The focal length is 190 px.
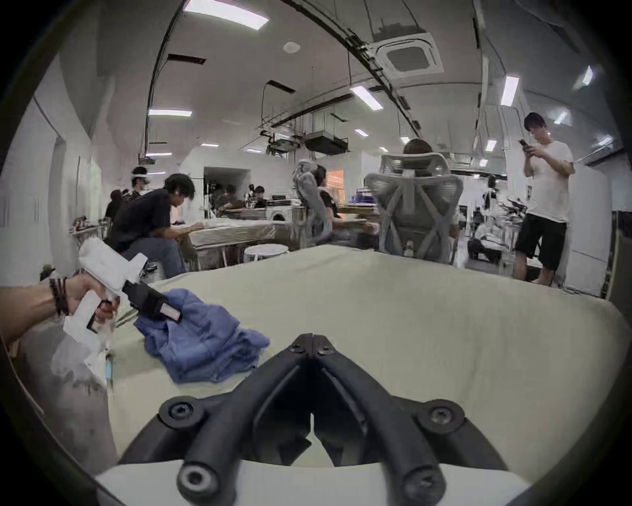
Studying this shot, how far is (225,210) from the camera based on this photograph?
3.290 m

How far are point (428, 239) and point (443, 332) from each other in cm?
70.5

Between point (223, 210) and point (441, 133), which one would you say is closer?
point (223, 210)

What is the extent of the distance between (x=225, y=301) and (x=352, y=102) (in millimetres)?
7085

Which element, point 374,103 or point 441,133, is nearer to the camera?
point 374,103

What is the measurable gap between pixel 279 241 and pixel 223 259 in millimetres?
605

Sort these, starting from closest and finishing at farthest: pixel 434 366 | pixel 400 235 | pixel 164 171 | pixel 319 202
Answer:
1. pixel 434 366
2. pixel 400 235
3. pixel 319 202
4. pixel 164 171

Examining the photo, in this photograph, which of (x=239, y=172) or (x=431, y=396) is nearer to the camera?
(x=431, y=396)

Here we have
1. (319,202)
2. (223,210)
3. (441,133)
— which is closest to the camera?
(319,202)

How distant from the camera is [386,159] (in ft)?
2.673

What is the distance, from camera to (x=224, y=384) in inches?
8.13

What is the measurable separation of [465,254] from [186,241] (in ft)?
13.810

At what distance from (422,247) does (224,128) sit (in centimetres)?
721.9

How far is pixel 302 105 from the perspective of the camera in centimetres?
497.9

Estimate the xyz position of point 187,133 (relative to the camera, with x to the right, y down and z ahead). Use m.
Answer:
(-4.397, -4.088, 4.518)

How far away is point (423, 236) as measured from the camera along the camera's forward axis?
2.957 feet

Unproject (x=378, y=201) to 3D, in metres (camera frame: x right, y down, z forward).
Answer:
(0.351, -0.294, 0.995)

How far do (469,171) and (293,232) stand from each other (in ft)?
23.914

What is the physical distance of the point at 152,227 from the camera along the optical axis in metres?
1.002

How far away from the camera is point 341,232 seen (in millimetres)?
1532

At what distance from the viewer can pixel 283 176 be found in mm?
7107

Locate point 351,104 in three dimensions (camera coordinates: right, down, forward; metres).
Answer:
(1.220, -5.146, 5.092)

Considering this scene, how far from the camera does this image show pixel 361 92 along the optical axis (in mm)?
2934
